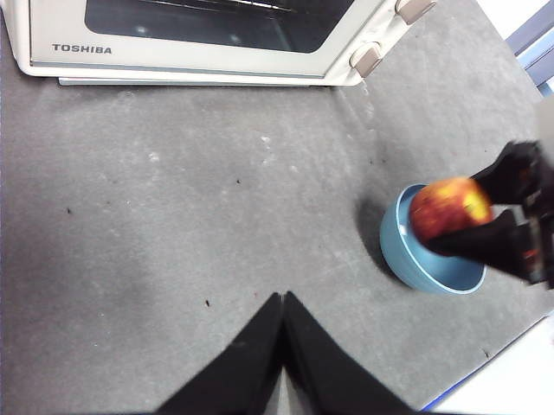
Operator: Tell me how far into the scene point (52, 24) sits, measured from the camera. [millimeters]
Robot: 273
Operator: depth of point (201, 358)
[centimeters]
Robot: 29.6
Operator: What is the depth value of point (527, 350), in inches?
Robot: 18.9
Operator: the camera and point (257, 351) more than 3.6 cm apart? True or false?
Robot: true
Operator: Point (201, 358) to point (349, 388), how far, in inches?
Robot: 9.9
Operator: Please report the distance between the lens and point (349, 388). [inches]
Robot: 2.7
